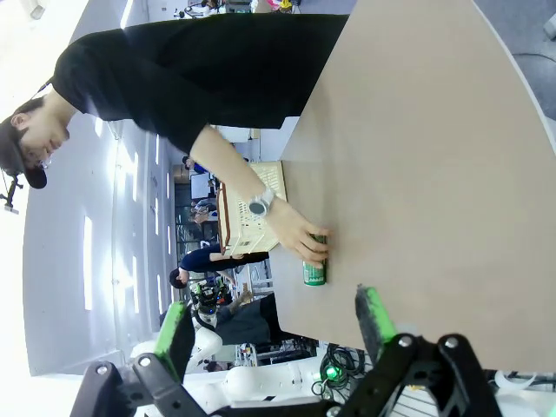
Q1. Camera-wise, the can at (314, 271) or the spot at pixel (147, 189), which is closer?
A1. the can at (314, 271)

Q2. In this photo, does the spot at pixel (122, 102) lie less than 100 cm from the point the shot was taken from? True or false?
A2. true

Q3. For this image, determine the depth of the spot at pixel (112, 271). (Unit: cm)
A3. approx. 334.9 cm

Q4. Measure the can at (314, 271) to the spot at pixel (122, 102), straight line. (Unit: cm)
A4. approx. 56.7 cm

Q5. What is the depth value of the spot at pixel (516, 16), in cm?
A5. approx. 80.2 cm

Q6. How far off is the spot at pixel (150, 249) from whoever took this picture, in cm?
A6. approx. 455.7 cm

